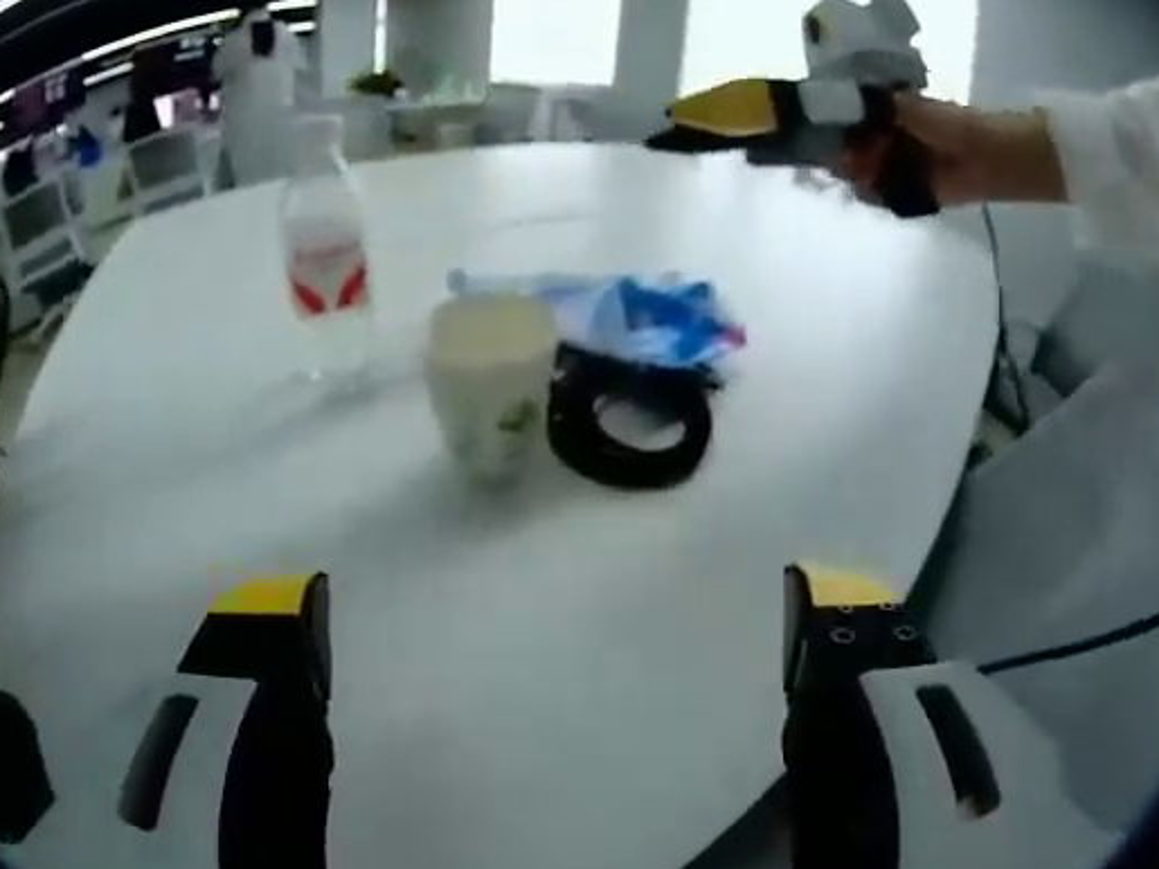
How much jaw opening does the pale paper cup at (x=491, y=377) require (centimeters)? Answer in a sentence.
Width-wise, the pale paper cup at (x=491, y=377) comes in at 5 cm.

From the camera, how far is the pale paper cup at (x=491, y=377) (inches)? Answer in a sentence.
The z-distance from the camera to the pale paper cup at (x=491, y=377) is 8 in.

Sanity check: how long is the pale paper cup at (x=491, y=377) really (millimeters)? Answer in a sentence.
The object referred to as the pale paper cup at (x=491, y=377) is roughly 97 mm long.

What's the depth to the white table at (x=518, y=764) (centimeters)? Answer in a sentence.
Relative to the camera, the white table at (x=518, y=764) sits at a depth of 13 cm.

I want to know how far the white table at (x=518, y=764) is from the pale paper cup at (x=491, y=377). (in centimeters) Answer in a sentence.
Taking depth into account, the white table at (x=518, y=764) and the pale paper cup at (x=491, y=377) are 16 cm apart.

